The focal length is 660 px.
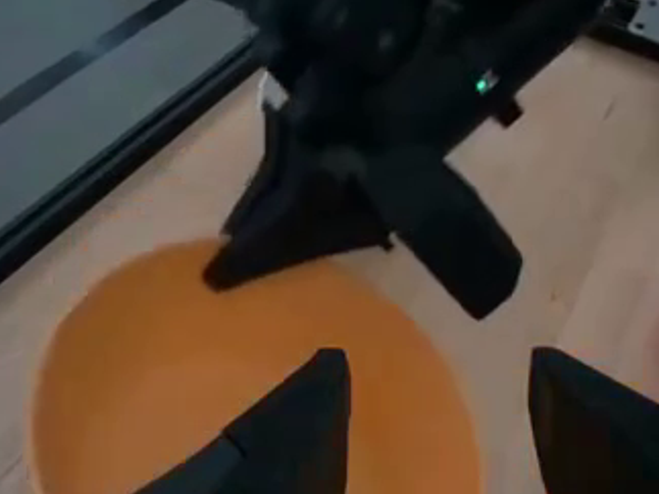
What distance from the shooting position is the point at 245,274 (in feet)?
0.90

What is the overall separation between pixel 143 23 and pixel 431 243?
2002 millimetres

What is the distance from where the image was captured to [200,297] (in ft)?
0.92

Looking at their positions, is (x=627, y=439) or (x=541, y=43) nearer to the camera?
(x=627, y=439)

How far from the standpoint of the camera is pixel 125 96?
1.78 meters

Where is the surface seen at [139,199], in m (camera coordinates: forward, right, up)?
(0.511, -0.141, 0.036)

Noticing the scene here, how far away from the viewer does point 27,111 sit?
67.88 inches

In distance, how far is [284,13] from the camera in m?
0.22

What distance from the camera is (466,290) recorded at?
205 mm

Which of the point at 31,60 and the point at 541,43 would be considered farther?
the point at 31,60

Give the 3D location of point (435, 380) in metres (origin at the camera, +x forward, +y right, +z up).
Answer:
(0.278, 0.046, -0.057)

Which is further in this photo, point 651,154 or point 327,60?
point 651,154

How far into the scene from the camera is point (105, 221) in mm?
494

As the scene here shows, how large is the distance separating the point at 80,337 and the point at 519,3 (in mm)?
201

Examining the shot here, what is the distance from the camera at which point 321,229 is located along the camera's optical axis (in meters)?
0.27

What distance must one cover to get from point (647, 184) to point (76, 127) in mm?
1469

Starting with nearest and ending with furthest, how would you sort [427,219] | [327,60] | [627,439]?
[627,439] < [427,219] < [327,60]

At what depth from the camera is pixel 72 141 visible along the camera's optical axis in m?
1.66

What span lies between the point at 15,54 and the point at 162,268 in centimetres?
187.3

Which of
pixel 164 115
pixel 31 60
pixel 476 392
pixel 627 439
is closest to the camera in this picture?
pixel 627 439

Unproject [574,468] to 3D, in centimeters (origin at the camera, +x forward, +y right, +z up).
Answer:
(8.5, 3.3, -3.0)

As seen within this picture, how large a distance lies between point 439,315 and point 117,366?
24.7 cm

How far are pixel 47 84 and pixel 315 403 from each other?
1910mm
